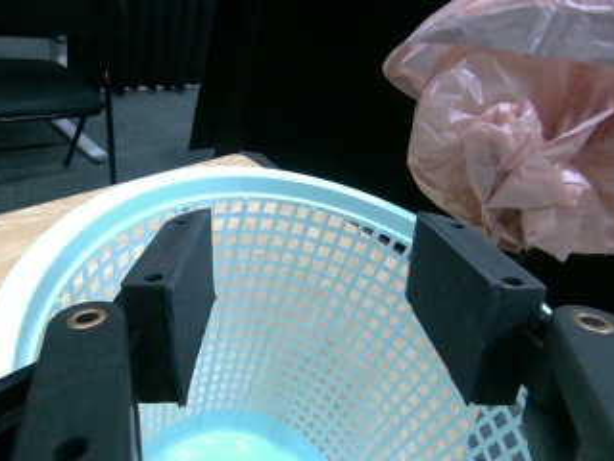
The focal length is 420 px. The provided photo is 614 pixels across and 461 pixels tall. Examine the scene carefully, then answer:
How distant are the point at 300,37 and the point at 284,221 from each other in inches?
55.25

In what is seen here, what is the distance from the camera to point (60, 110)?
1.183 meters

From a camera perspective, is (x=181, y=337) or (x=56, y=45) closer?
(x=181, y=337)

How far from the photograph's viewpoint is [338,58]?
4.670 ft

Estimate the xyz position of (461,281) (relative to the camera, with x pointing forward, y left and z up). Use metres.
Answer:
(0.087, -0.031, -0.010)

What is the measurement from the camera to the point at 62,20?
3.495 ft

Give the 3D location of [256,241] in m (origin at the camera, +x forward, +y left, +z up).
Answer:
(0.256, 0.032, -0.007)

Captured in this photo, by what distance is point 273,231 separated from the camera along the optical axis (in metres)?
0.257

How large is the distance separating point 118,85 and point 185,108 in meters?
0.394

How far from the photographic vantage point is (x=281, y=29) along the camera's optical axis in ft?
4.979

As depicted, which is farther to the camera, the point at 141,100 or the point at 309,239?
the point at 141,100

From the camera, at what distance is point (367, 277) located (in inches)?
10.34

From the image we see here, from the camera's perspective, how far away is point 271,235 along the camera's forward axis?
0.257 metres

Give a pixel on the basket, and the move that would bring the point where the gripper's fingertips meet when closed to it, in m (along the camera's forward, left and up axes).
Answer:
(20,289), offset (0.023, 0.101, -0.013)

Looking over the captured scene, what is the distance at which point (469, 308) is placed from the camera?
8.4cm

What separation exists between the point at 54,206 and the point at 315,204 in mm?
477

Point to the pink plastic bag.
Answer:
[559, 145]

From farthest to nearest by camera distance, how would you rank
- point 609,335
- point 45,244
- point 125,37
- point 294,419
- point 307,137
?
point 125,37 → point 307,137 → point 294,419 → point 45,244 → point 609,335

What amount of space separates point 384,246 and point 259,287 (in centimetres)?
8.3
